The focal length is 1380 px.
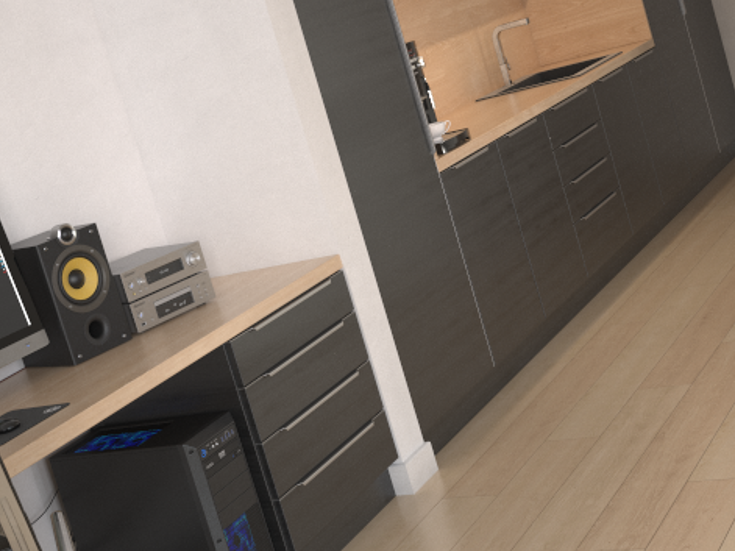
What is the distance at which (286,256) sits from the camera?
4117 millimetres

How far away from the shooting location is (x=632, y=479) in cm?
380

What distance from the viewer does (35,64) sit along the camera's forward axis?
3.90 meters

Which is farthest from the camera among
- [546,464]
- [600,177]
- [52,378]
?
[600,177]

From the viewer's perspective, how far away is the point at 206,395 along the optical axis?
11.8ft

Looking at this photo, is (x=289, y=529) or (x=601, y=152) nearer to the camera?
(x=289, y=529)

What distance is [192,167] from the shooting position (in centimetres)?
418

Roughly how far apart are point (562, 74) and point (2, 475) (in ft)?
16.1

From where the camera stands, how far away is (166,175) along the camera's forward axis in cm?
423

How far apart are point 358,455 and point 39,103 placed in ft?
4.43

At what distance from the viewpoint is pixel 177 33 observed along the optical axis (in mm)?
4054

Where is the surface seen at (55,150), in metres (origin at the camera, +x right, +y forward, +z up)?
(-0.90, 3.93, 0.36)

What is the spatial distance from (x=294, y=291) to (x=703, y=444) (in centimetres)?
120

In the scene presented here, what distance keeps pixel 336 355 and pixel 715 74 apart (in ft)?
14.6

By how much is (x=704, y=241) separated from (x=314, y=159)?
8.97ft

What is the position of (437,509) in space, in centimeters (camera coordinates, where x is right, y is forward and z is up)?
(20, 398, -66)

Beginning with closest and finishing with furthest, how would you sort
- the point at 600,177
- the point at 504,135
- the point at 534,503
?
the point at 534,503 < the point at 504,135 < the point at 600,177

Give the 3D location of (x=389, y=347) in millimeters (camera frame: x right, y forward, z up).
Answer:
(63, 4185, -213)

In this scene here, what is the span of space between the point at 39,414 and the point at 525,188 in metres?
2.60

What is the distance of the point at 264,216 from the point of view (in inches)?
162

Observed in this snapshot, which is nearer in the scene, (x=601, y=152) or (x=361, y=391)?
(x=361, y=391)

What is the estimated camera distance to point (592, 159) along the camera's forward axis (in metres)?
5.87
